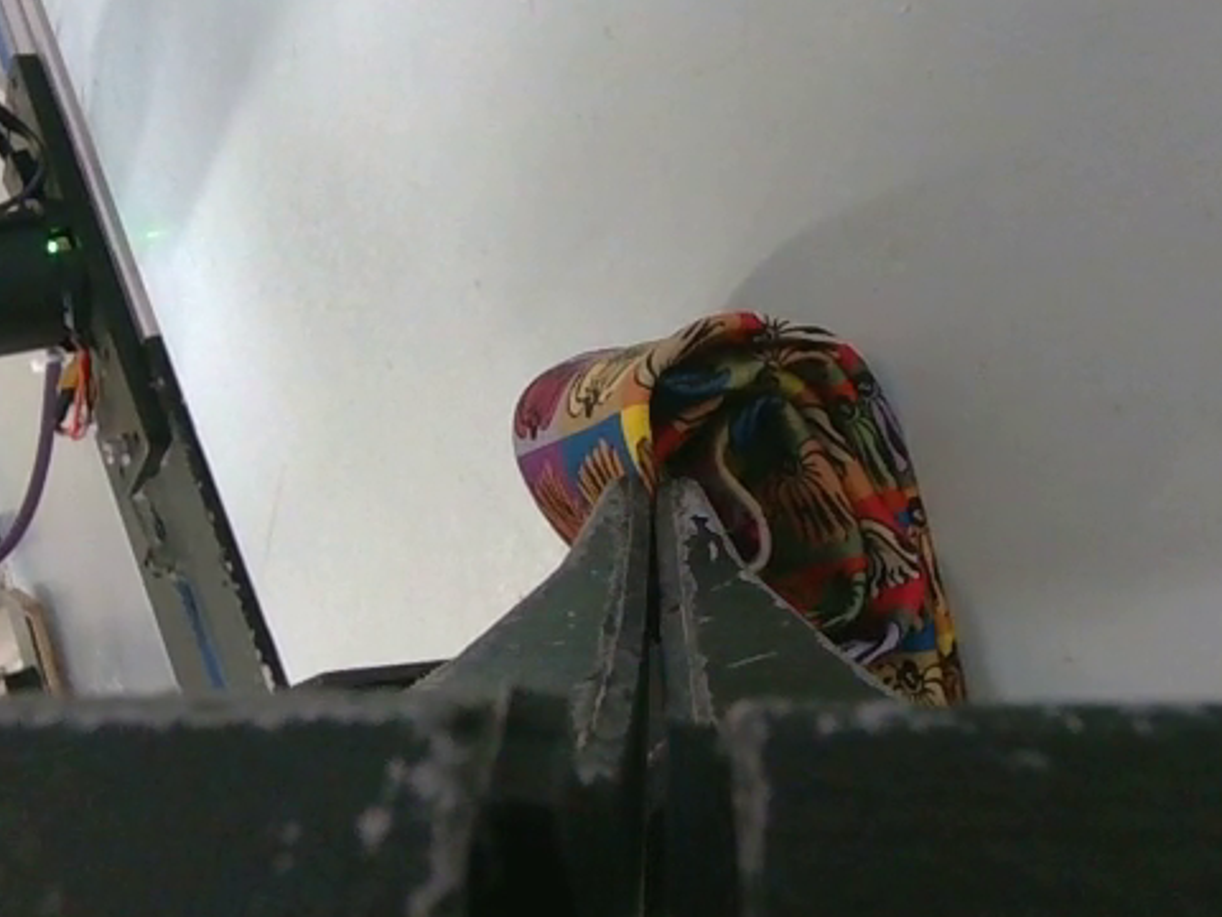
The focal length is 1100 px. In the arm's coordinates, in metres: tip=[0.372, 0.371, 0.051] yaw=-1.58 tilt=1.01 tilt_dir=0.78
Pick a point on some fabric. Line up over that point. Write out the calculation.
Fabric: pixel (742, 408)
Going straight down, the gripper lands at: (741, 463)
Gap right in the image ≈ 0.002 m
Gap up in the image ≈ 0.009 m
Image right, in the arm's axes = (cos(yaw), sin(yaw)) = (cos(-1.58), sin(-1.58)) = (-0.009, -1.000)
Image up, in the arm's axes = (-sin(yaw), cos(yaw)) = (1.000, -0.009)
Move = gap right × image right + gap up × image up = 0.002 × (-0.009, -1.000) + 0.009 × (1.000, -0.009) = (0.009, -0.002) m
Goal = tip + move = (0.372, 0.371) + (0.009, -0.002) = (0.381, 0.369) m
Length of the move = √(0.009² + (-0.002)²) = 0.009 m
Already lined up (within 0.02 m)? 0.009 < 0.02, so yes
